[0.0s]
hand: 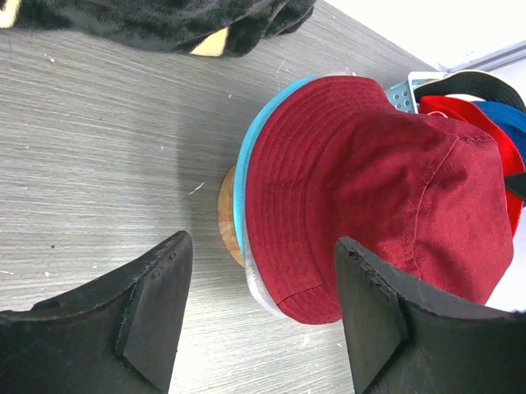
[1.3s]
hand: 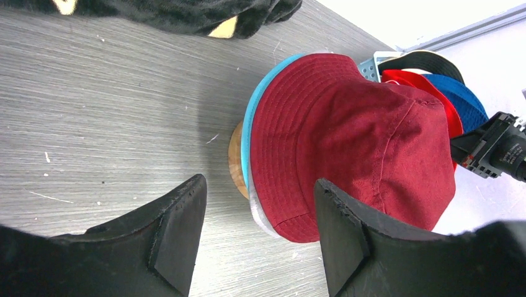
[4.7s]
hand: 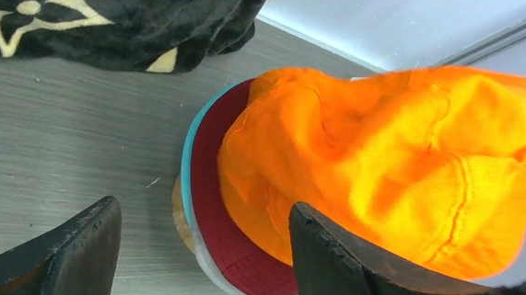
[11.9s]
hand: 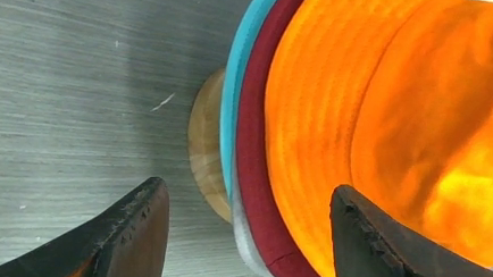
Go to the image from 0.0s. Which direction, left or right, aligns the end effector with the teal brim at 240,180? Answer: Left for the teal brim at 240,180.
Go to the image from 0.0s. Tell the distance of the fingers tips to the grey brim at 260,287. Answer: roughly 16.2 cm
